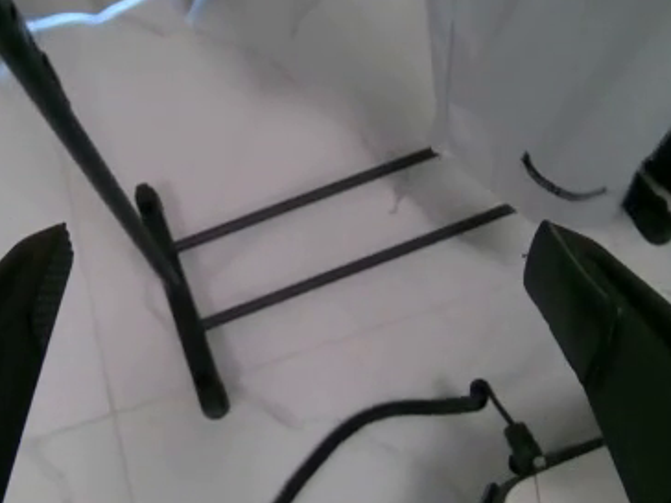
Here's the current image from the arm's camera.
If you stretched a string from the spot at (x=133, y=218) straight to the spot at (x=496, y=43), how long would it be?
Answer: 41.4 cm
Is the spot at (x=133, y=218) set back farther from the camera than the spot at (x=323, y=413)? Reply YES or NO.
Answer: NO
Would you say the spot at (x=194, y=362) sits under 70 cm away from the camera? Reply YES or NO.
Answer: NO
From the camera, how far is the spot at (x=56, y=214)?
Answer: 97.3 cm
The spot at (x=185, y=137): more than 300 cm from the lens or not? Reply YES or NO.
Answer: NO
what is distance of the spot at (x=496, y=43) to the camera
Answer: 59.4 cm
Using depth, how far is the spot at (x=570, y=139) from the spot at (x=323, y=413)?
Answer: 47.7 cm
